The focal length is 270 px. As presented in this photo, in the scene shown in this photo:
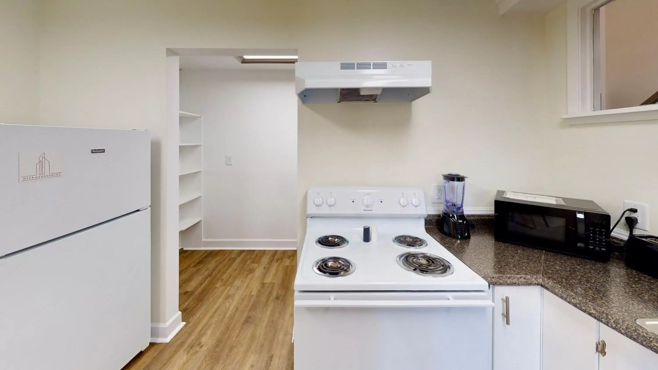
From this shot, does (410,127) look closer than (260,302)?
Yes

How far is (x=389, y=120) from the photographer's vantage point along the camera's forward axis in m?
1.77

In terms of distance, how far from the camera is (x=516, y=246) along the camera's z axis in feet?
4.58

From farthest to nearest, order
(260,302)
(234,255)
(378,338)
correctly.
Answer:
(234,255) → (260,302) → (378,338)

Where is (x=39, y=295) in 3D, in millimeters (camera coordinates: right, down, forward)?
(-1239, 473, 1158)

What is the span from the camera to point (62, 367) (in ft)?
4.09

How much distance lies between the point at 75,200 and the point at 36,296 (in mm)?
426

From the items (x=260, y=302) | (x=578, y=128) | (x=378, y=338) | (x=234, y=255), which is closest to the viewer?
(x=378, y=338)

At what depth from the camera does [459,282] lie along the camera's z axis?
3.38 ft

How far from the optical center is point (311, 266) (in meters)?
1.18

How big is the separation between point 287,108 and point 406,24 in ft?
6.59

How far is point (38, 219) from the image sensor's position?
1.15 metres

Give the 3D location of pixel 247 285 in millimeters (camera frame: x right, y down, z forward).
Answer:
(-802, 983, 2648)

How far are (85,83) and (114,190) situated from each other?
2.83 feet

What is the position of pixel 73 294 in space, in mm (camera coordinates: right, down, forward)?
(-1219, 524, 1292)

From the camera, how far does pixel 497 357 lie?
3.47 feet

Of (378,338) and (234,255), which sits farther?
(234,255)

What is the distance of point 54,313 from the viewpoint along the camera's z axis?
3.99ft

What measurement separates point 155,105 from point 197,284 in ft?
5.74

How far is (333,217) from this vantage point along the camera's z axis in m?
1.67

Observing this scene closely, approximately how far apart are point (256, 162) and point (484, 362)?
309 cm

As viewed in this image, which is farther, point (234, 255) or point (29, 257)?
point (234, 255)

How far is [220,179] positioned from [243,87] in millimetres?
1214
